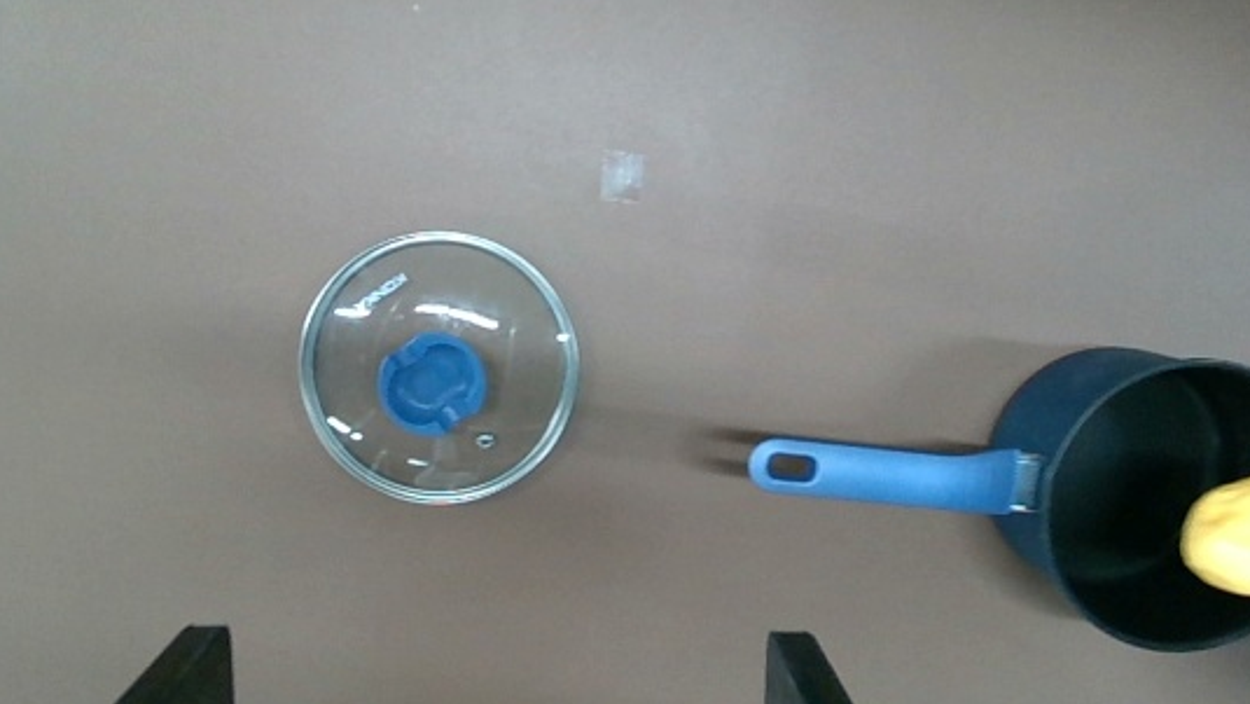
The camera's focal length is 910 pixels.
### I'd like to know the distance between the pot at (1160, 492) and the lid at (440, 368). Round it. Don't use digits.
eighteen inches

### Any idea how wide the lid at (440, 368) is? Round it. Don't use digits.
seven inches

